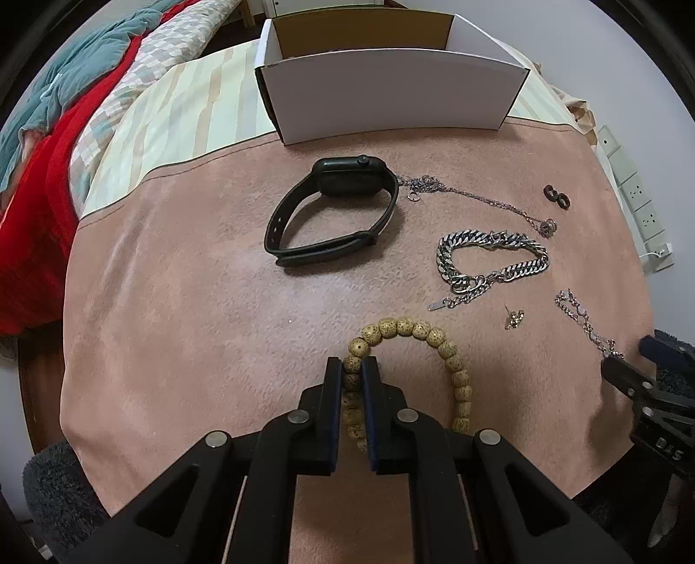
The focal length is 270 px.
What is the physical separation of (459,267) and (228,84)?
0.945ft

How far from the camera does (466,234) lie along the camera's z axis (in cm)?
14.4

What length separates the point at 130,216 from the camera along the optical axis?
0.158m

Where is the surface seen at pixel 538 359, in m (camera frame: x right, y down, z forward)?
(0.113, 0.038, 0.126)

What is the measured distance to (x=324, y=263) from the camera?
0.472ft

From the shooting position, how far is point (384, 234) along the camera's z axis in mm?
147

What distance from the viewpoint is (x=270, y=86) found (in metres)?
0.116

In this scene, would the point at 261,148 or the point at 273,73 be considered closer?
the point at 273,73

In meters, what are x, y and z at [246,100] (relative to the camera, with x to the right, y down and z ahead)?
(-0.095, -0.180, 0.185)

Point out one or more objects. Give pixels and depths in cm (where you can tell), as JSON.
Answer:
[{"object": "pink cloth", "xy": [174, 303], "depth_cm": 14.1}, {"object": "thin chain", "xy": [478, 199]}, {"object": "thick silver link bracelet", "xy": [491, 260]}, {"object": "tan wooden bead bracelet", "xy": [435, 339]}, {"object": "striped cloth", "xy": [174, 121], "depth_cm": 18.5}, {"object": "small earring", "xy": [515, 319], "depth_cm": 13.2}]

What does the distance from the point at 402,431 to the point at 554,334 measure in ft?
0.414

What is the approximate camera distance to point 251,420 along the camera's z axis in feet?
0.410

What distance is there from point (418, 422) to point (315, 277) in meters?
0.093

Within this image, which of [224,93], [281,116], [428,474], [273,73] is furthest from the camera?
[224,93]

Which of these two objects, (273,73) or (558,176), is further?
(558,176)

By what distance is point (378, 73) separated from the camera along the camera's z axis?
11.9cm

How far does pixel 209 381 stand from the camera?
0.427 ft

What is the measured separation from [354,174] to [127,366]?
0.193 m
